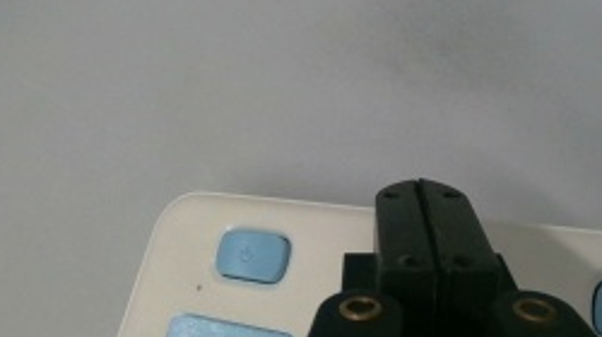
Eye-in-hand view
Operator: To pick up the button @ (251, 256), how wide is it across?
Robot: 0.5 inches
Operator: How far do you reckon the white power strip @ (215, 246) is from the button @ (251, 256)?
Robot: 0.4 inches
